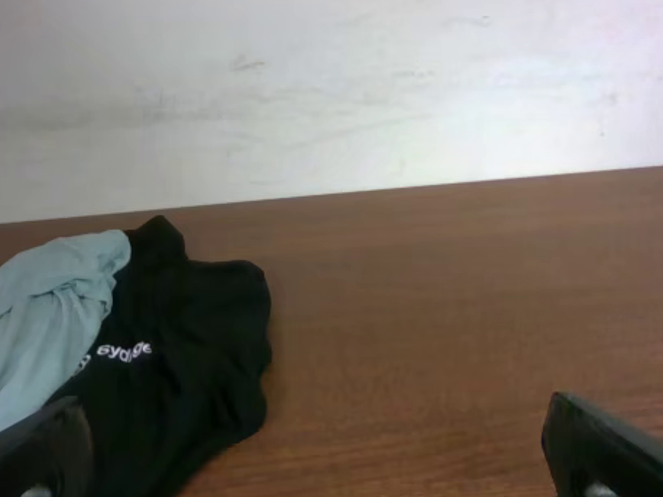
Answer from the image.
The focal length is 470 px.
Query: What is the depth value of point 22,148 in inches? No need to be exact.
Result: The estimated depth of point 22,148 from the camera is 23 inches.
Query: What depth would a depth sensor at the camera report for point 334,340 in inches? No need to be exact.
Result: In camera coordinates, point 334,340 has a depth of 15 inches.
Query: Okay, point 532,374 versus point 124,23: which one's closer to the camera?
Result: Between point 532,374 and point 124,23, the one that comes first in depth is point 532,374.
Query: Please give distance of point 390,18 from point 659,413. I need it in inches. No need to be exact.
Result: Point 659,413 lies at a distance from point 390,18 of about 18 inches.
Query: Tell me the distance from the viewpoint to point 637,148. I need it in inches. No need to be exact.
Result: In camera coordinates, point 637,148 has a depth of 25 inches.
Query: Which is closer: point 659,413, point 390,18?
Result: Of point 659,413 and point 390,18, nearest the camera position is point 659,413.
